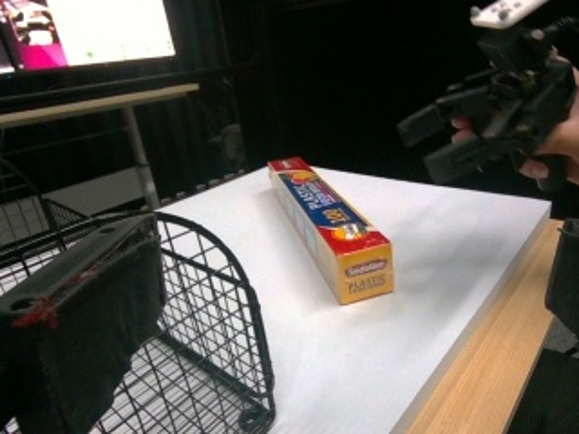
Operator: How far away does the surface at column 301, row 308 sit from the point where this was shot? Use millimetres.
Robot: The camera is 360 millimetres from the surface at column 301, row 308.
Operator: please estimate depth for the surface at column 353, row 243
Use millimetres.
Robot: Estimated at 349 millimetres.
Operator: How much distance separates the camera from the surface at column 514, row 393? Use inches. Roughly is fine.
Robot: Roughly 10 inches from the viewpoint.
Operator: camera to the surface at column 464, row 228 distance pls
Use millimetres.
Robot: That's 457 millimetres.
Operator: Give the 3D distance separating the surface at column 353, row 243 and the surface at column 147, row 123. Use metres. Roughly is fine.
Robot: That's roughly 1.93 metres.
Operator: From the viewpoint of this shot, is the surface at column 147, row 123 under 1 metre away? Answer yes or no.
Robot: no
